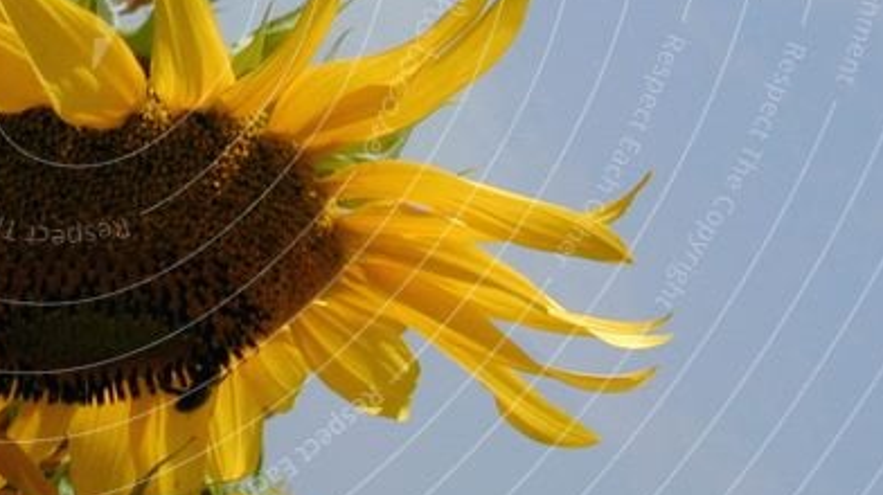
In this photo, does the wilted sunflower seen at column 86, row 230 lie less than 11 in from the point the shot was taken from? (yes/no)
no

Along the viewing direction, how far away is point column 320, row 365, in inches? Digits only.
27.4

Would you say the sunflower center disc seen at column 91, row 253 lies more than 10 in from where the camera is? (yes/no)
yes

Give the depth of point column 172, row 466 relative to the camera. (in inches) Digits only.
28.1

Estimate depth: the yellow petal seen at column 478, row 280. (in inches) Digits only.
27.1

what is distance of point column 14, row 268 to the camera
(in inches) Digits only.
25.9

